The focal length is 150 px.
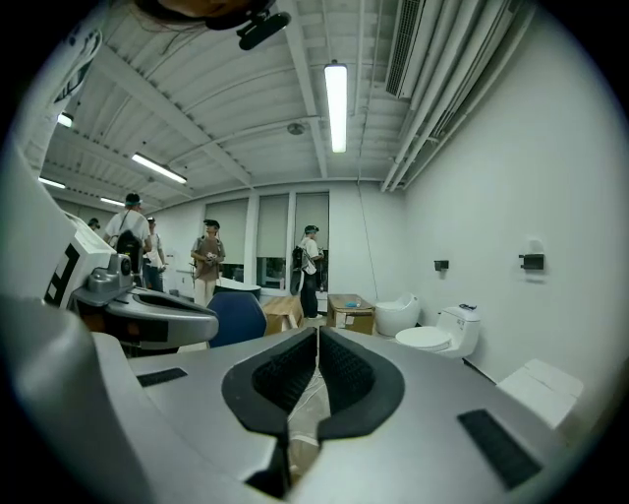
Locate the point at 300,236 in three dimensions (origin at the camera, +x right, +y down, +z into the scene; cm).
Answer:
(-37.2, -38.9, 324.2)

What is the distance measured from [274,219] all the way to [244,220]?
2.618ft

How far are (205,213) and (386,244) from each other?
15.489 feet

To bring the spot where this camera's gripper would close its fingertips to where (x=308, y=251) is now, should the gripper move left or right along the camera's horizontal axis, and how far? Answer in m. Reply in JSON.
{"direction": "left", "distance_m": 0.154}

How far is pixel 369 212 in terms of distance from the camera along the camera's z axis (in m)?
2.909

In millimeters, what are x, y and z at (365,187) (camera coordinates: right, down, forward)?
(1022, -1433, 2968)

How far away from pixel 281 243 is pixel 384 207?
2349 millimetres

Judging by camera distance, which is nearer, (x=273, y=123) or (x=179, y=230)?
(x=273, y=123)

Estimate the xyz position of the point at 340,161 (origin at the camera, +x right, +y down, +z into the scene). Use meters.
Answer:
(0.446, -1.777, 2.592)

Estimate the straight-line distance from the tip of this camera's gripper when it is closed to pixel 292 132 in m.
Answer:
2.076

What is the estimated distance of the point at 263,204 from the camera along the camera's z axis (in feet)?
11.286

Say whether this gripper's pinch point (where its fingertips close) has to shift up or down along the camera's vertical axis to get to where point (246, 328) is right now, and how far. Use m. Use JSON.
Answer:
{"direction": "down", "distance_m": 0.466}

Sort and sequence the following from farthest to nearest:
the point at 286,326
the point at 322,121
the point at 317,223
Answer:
the point at 317,223 → the point at 322,121 → the point at 286,326

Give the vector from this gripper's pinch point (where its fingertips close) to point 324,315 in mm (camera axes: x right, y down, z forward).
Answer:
(159, 1176, 2794)

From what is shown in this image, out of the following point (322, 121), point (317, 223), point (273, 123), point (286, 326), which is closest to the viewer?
point (286, 326)

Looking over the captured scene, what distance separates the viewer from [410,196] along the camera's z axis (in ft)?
8.223

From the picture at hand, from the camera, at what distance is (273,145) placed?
2.170 m

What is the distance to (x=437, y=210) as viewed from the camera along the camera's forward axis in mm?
1707

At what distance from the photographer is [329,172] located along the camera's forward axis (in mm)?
2894

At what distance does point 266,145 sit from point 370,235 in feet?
8.281

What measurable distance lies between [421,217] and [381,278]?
1.322m

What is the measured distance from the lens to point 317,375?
1.187 meters

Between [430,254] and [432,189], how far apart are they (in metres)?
0.961

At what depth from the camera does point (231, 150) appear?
216.9cm

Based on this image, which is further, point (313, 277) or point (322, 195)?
point (322, 195)

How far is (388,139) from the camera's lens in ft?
6.184

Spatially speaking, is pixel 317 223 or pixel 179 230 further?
pixel 179 230
